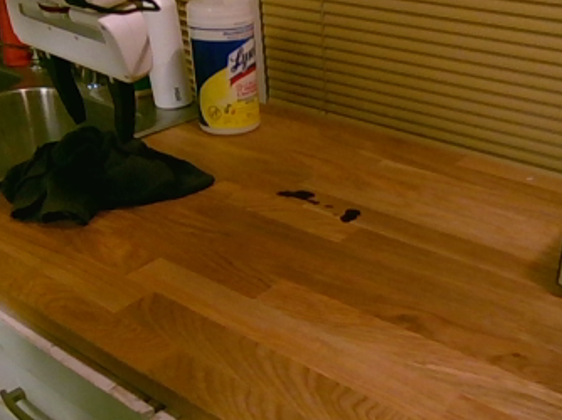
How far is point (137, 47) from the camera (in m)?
0.693
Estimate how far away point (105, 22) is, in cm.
66.2
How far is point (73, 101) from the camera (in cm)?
81.5
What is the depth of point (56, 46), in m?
0.744
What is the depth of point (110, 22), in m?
0.664
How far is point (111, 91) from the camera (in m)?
0.745
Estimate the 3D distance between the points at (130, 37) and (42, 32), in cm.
13.6
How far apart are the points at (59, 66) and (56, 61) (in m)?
0.007
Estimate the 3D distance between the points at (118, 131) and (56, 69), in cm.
10.4
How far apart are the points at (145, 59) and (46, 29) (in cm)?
13.1
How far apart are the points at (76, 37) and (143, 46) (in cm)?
7.9
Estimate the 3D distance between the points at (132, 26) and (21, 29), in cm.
17.9
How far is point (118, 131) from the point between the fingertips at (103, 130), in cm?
5.1
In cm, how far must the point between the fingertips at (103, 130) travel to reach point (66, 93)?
5.9
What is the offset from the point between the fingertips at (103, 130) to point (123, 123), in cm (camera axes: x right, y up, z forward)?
4.1, -0.1, -4.6
